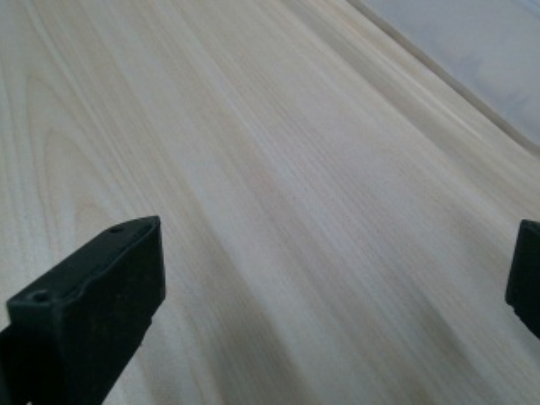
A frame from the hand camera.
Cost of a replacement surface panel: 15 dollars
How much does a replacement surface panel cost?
15 dollars
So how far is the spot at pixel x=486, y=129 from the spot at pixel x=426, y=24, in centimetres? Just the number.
5.3
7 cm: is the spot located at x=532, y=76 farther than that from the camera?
yes
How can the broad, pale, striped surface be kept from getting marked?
Touch it lightly and avoid dragging anything hard across it.
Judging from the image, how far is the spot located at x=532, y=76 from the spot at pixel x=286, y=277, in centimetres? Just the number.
11.4
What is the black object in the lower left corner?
A gripper finger
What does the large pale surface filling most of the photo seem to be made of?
It looks like light wood or a wood-grain finish.
